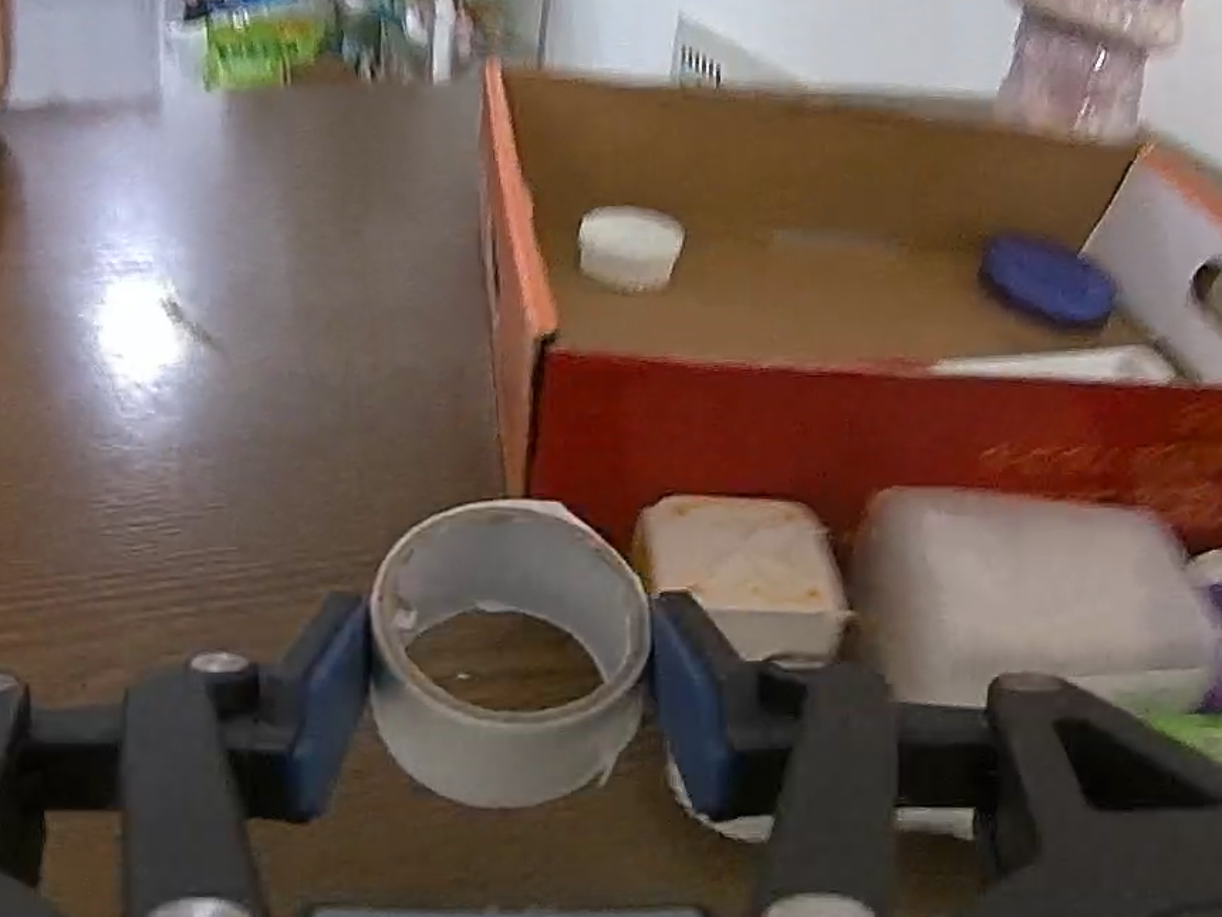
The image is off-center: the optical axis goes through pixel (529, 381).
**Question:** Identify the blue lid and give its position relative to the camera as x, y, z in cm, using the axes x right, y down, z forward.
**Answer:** (24.1, -3.5, 44.0)

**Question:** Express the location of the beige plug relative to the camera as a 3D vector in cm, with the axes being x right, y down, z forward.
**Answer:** (5.1, 5.0, 23.3)

